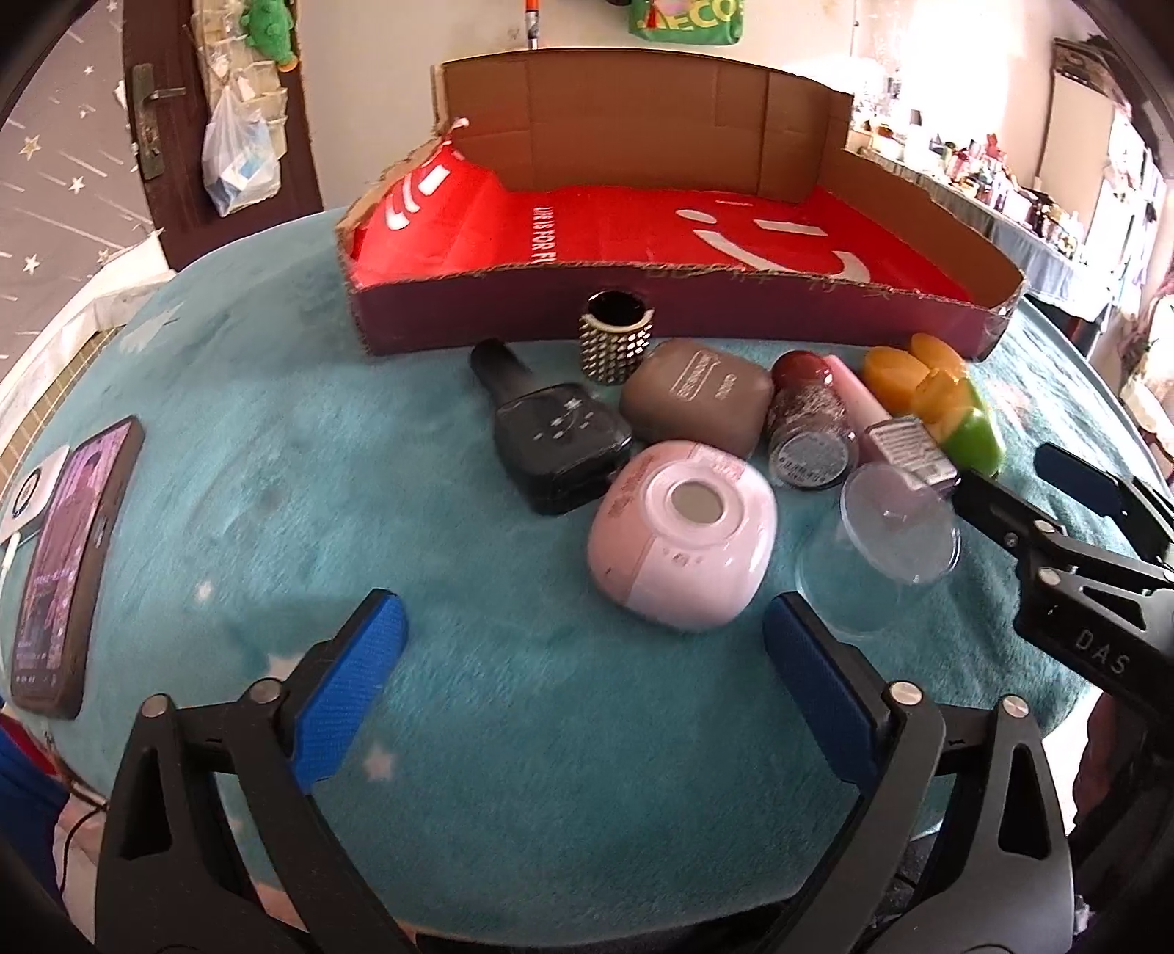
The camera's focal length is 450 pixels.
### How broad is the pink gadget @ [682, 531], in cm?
4.4 centimeters

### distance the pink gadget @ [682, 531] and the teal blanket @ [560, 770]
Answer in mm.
63 millimeters

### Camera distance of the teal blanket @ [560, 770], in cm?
8.7 centimeters

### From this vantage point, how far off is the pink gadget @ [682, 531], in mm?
104 millimeters

